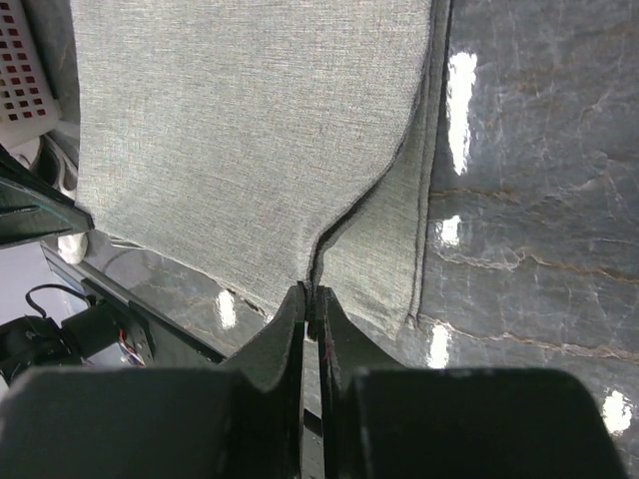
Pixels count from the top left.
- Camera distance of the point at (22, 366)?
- 17.6in
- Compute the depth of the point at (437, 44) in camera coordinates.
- 5.9in
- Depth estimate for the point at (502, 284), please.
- 6.7in
